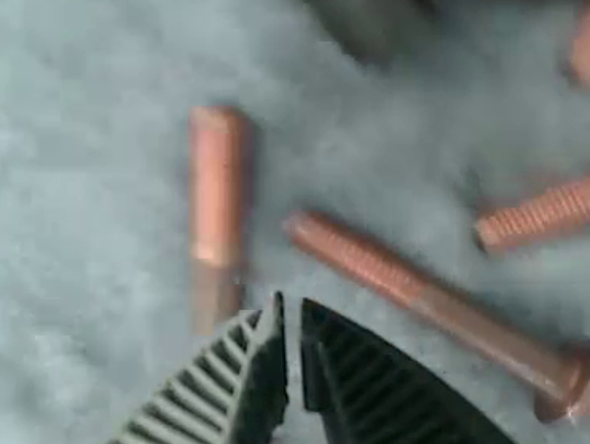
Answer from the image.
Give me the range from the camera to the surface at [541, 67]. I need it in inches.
5.3
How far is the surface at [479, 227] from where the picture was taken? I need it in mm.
140
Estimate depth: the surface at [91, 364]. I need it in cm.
15.7
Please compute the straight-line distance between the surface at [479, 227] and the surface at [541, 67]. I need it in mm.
33
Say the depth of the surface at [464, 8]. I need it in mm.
133
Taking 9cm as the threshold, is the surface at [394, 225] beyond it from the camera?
Yes.
